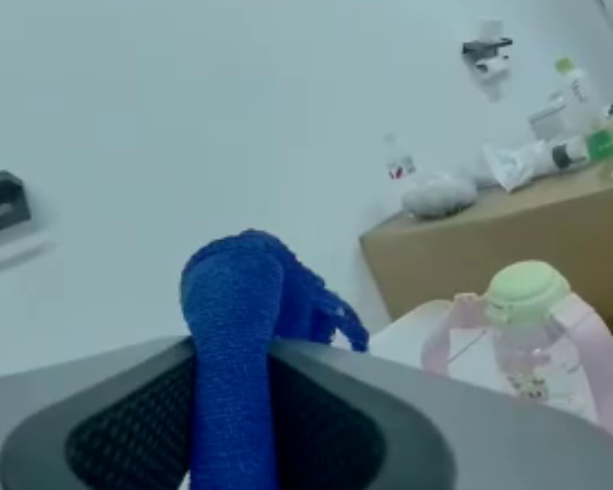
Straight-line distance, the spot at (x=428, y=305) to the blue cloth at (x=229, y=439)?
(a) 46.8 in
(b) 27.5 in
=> b
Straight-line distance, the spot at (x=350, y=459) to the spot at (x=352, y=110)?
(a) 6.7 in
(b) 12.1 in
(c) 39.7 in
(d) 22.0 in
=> c
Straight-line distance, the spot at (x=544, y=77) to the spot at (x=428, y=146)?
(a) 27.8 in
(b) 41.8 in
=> b
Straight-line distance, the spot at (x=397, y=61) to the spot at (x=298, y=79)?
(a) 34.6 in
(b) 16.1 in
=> b
